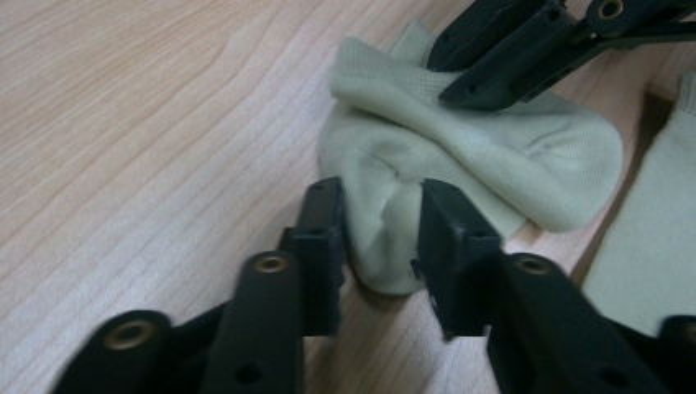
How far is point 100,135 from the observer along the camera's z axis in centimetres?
11.5

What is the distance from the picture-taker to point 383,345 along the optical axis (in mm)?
101

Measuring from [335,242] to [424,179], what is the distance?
32mm

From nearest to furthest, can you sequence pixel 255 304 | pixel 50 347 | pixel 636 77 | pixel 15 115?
pixel 255 304
pixel 50 347
pixel 15 115
pixel 636 77

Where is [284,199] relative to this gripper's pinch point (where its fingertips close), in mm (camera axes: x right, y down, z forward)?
(-30, -7, 0)

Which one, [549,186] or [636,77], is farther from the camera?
[636,77]

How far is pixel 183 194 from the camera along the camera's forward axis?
0.111m

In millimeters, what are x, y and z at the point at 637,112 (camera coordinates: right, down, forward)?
(115, -34, 140)

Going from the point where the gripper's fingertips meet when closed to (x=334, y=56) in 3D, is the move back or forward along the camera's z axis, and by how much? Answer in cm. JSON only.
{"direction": "forward", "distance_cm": 2.2}

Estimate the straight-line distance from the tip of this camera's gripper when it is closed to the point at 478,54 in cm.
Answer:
6.2

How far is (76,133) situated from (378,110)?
0.098 m

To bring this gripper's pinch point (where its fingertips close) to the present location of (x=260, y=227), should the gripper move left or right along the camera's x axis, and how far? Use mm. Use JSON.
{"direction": "left", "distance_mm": 37}

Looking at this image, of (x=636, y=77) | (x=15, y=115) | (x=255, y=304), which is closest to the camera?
(x=255, y=304)

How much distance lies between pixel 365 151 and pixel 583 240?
0.081 m

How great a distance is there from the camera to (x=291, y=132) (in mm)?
123

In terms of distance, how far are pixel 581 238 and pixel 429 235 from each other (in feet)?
0.224

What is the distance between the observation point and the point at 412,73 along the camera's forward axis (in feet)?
0.371

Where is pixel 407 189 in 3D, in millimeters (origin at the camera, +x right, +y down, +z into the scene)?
(17, -2, 100)

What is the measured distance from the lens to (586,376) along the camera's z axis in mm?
45

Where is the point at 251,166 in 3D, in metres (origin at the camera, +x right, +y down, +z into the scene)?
(-0.031, -0.010, 0.117)

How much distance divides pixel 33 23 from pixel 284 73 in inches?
3.62

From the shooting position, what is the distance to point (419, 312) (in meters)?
0.105

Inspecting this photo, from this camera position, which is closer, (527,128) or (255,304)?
(255,304)

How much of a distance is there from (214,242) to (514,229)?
0.297 ft

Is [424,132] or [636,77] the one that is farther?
[636,77]

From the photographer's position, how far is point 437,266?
0.079 meters

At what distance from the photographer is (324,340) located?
3.94 inches
